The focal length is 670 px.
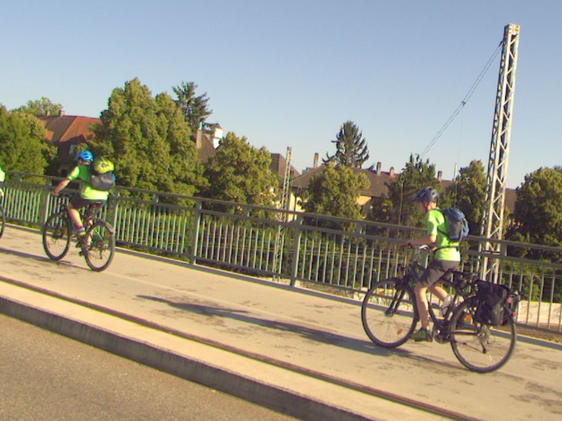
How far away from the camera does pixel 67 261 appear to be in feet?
35.7

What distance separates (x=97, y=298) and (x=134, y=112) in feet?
222

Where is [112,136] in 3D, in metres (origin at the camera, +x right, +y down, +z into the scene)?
(-17.26, -7.46, 74.19)

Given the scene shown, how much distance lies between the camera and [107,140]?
72.9 m

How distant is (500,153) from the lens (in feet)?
64.8

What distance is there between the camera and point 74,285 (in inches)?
349

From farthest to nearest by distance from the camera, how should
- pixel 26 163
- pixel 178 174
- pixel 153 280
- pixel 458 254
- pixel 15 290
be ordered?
pixel 178 174, pixel 26 163, pixel 153 280, pixel 15 290, pixel 458 254

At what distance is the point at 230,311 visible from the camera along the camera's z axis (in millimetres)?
8112

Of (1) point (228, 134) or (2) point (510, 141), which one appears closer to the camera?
(2) point (510, 141)

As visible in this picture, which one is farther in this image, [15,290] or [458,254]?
[15,290]

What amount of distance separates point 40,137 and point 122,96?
9.88 m

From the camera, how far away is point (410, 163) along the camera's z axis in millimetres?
67064

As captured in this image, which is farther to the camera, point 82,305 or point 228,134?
point 228,134

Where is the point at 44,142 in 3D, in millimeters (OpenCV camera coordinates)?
(-24753, -6954, 76978)

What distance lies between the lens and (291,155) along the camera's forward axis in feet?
204

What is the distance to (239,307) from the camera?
8.60 m

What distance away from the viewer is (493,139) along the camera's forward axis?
19838 millimetres

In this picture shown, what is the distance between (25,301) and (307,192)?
71.5 meters

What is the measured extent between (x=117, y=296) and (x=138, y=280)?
1.63 metres

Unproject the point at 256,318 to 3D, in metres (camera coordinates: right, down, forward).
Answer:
(-0.26, 1.21, 7.90)

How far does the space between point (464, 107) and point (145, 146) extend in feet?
176

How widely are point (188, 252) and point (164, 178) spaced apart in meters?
61.2

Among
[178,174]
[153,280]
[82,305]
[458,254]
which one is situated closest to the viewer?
[458,254]
